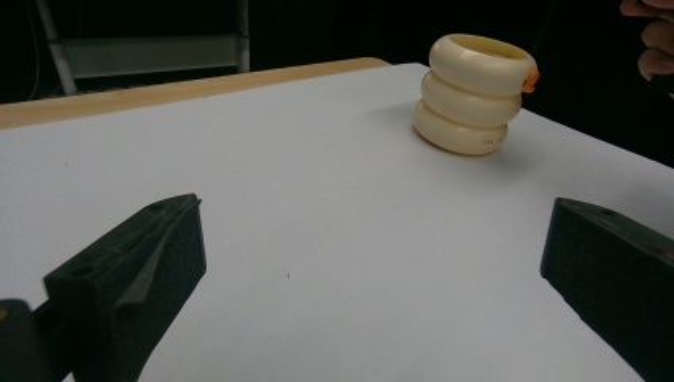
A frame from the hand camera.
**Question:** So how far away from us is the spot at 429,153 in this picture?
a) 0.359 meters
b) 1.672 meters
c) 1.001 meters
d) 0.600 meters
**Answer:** a)

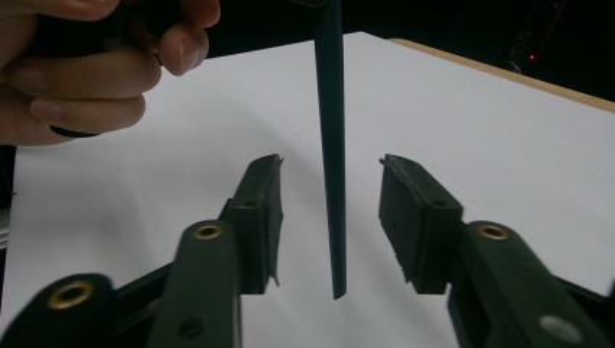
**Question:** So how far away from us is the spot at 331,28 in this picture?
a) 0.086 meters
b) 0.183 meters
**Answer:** a)

